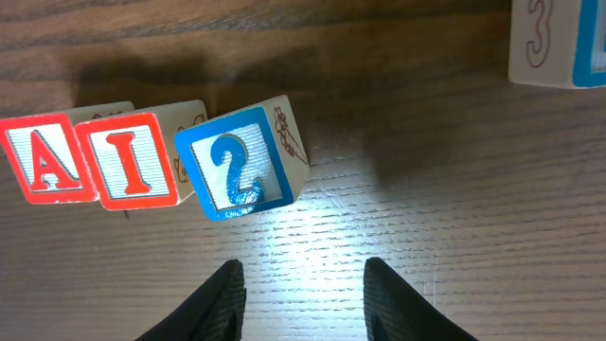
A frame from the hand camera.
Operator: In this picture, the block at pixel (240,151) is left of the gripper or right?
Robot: Left.
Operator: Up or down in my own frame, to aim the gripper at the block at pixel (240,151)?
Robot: Up.
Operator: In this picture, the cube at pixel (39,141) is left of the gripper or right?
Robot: Left.
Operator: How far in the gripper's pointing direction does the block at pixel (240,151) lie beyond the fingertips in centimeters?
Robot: Approx. 0.8 cm.
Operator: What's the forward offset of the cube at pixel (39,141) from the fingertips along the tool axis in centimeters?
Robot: Approx. 1.9 cm.
